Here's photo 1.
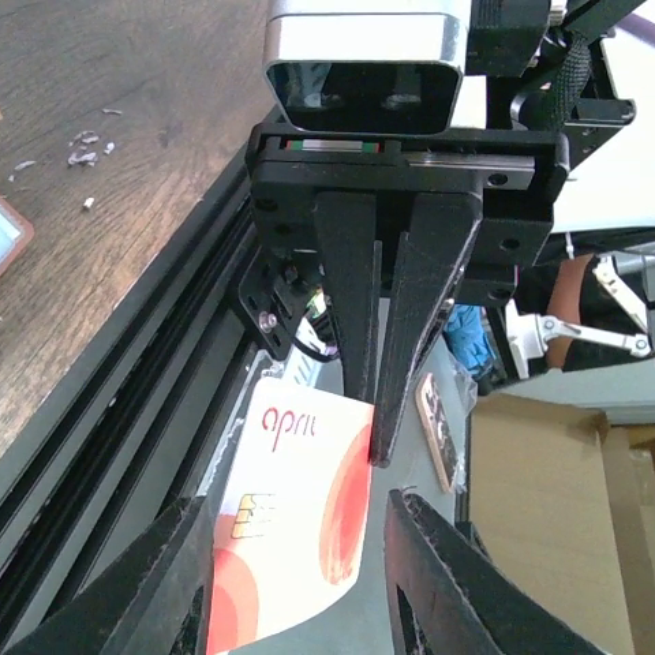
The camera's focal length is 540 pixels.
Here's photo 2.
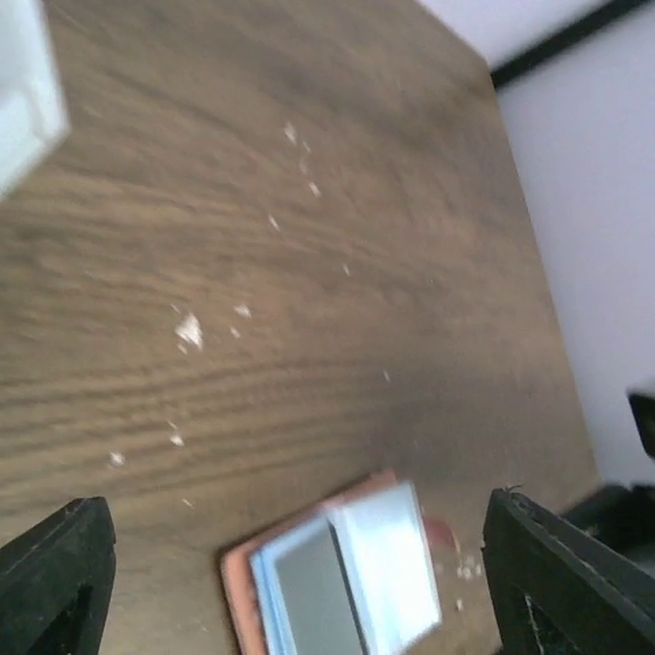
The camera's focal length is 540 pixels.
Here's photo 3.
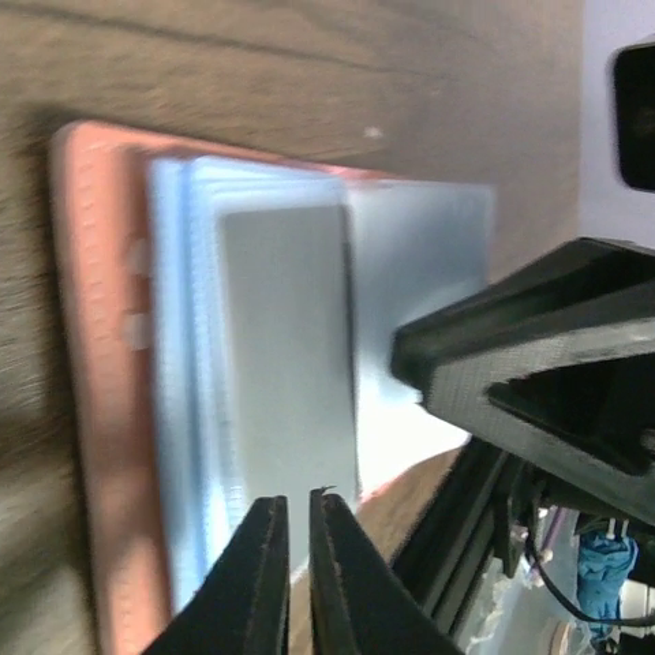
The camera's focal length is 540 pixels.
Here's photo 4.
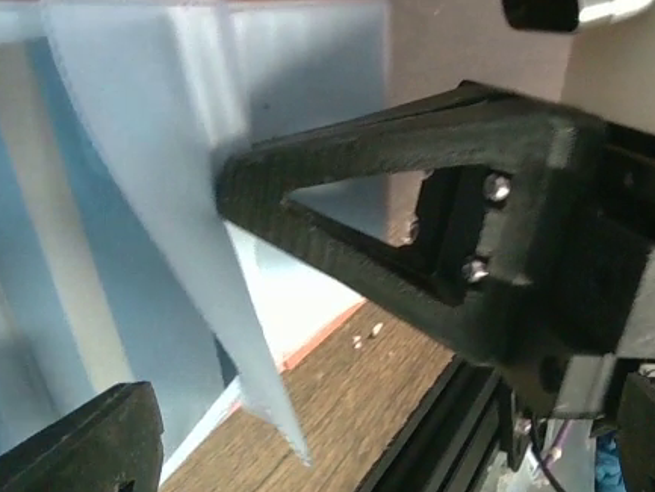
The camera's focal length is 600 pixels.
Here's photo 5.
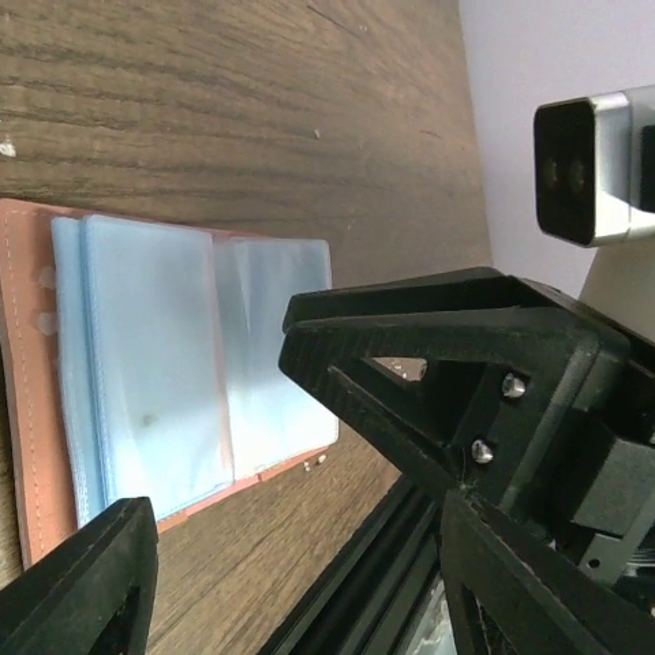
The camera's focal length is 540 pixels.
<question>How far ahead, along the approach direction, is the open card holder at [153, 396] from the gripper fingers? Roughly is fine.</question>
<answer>around 75mm</answer>
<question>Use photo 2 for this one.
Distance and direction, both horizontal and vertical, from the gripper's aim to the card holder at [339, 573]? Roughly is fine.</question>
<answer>right 24mm; down 181mm</answer>
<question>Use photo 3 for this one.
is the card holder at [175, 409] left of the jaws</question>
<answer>yes</answer>
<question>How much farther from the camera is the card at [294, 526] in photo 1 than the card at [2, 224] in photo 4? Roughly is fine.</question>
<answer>23mm</answer>
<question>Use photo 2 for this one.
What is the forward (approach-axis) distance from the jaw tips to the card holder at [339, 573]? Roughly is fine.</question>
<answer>around 146mm</answer>
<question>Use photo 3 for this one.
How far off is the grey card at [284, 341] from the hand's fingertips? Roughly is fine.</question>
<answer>around 41mm</answer>
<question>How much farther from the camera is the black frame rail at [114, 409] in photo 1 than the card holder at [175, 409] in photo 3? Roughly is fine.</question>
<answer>174mm</answer>
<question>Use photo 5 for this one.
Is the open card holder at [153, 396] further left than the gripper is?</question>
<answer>yes</answer>
